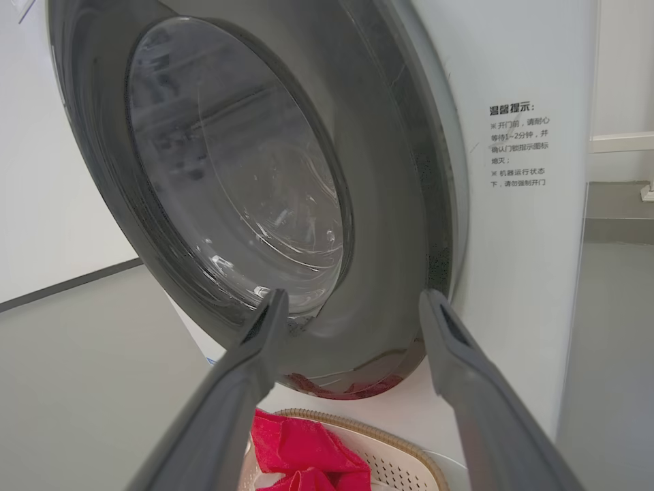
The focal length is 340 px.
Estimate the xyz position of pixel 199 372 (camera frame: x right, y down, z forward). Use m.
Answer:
(-0.304, 0.304, 0.819)

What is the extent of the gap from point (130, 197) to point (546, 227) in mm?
445

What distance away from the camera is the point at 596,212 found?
2.725 ft

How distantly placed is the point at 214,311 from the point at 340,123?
13.22 inches

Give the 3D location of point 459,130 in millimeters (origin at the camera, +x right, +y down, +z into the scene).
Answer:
(77, -67, 192)

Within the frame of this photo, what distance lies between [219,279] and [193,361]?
0.540m

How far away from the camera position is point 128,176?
1.355 ft

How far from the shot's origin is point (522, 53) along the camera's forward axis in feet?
0.500

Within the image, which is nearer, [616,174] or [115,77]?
[115,77]

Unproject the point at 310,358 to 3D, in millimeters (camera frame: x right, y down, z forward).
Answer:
(-17, 114, 340)

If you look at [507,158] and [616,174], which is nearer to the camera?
[507,158]

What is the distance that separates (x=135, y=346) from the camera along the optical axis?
39.68 inches

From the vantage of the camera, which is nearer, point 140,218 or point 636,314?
point 140,218

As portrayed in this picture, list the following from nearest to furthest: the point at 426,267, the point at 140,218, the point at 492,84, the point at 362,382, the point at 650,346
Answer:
the point at 492,84, the point at 426,267, the point at 362,382, the point at 140,218, the point at 650,346

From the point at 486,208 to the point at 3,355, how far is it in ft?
5.228

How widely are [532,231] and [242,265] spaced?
0.344 metres

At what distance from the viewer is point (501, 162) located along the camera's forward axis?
182 mm

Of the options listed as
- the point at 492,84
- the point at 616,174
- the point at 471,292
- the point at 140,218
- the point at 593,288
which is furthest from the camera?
the point at 616,174

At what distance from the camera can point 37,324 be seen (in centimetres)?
128.5

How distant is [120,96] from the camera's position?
1.113 ft

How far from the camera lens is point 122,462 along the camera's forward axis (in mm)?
666

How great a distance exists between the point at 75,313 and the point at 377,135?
4.953 feet

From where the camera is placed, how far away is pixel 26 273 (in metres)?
1.358
